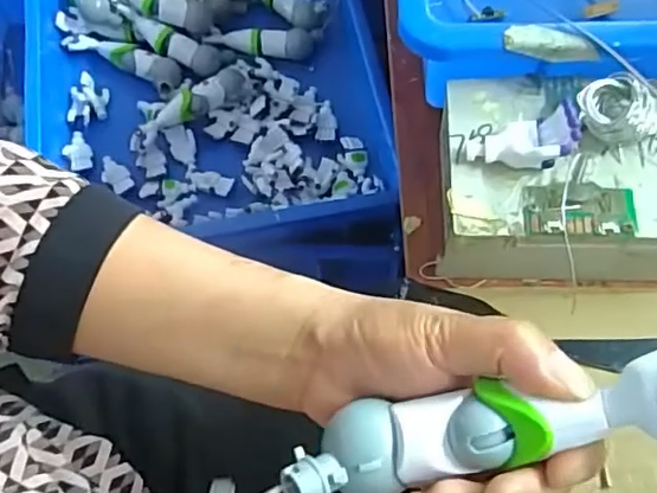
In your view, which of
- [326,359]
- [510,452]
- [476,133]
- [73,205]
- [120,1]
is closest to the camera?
[510,452]

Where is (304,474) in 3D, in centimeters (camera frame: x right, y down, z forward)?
(-0.8, 7.9, 23.2)

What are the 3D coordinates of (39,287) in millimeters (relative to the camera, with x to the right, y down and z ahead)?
(-122, 17, 289)

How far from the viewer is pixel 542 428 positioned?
21.4 cm

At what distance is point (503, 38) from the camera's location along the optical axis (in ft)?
1.049

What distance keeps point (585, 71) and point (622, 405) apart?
19.0 cm

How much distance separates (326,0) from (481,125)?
1.719ft

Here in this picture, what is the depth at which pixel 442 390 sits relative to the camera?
24.2 centimetres

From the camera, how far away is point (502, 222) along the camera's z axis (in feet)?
1.021

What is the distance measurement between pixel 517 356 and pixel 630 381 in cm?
3.6

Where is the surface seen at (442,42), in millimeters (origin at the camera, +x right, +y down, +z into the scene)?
(55, -99, 322)

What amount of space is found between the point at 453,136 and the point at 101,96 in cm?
57.4

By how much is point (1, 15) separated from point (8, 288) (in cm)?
83.6

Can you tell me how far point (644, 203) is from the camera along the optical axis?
1.022 ft

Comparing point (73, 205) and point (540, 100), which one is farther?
point (540, 100)

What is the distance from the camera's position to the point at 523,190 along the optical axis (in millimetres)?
317

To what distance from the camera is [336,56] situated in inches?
31.63

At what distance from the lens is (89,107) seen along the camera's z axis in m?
0.776

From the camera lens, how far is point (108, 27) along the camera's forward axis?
0.803 metres

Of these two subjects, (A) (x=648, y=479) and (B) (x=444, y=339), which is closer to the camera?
(B) (x=444, y=339)

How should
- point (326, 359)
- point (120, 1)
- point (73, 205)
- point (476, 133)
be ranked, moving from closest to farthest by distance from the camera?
point (326, 359) → point (73, 205) → point (476, 133) → point (120, 1)

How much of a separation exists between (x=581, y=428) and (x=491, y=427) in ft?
0.094

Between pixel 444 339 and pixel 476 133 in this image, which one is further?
pixel 476 133
